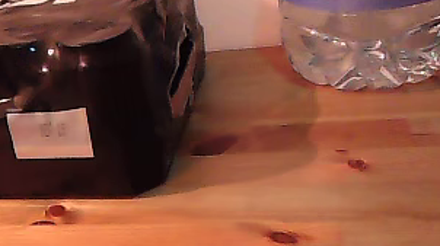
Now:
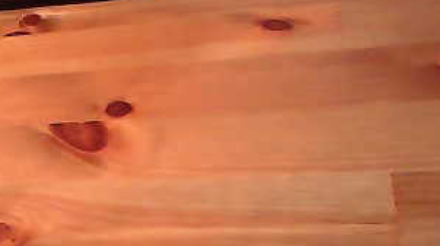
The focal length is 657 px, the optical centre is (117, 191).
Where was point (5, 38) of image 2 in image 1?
[31, 226]
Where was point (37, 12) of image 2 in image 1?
[62, 203]
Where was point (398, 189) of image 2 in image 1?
out of view
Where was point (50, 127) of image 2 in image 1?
out of view
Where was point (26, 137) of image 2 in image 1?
out of view
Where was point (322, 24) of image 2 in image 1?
[325, 241]
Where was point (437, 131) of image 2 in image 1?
out of view
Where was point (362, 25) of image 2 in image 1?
out of view
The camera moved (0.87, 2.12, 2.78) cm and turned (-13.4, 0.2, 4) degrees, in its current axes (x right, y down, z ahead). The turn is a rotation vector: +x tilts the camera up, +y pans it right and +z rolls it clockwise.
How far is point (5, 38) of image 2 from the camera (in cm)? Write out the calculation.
In image 1: (31, 226)
Lens distortion: small
With the camera's turn undone = (31, 226) rotated by (13.4, -0.2, -4) degrees = (25, 77)
Parallax in y = 77 − 38 = 39 px
Pixels from centre = 77 − 191 = -114 px
Depth = (focal length × move down − pixels from centre × move ahead) ÷ parallax = (657 × 2.12 − (-114) × 2.78) ÷ 39 = (1392.84 − (-316.92)) ÷ 39 = 1709.76 ÷ 39 = 43.8 cm
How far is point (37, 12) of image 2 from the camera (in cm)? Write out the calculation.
In image 1: (62, 203)
Lens distortion: small
With the camera's turn undone = (62, 203) rotated by (13.4, -0.2, -4) degrees = (54, 51)
Parallax in y = 51 − 12 = 39 px
Pixels from centre = 51 − 191 = -140 px
Depth = (focal length × move down − pixels from centre × move ahead) ÷ parallax = (657 × 2.12 − (-140) × 2.78) ÷ 39 = (1392.84 − (-389.2)) ÷ 39 = 1782.04 ÷ 39 = 45.7 cm
